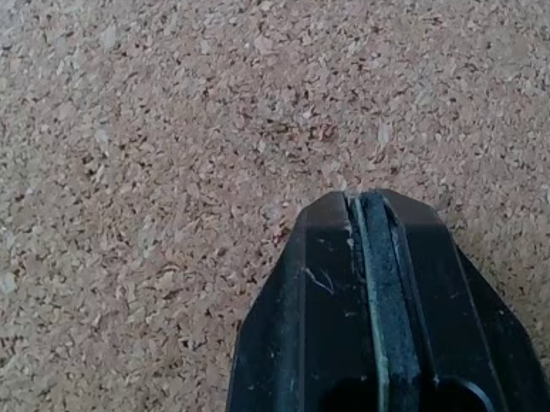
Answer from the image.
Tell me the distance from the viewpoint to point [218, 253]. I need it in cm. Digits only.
10.4
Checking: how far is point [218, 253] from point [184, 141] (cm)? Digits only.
2.4
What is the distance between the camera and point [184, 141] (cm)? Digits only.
11.1
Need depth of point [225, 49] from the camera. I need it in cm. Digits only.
11.9
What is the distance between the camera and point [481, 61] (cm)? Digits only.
11.9
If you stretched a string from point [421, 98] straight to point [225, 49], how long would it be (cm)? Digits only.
4.3
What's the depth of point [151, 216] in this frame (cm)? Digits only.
10.6
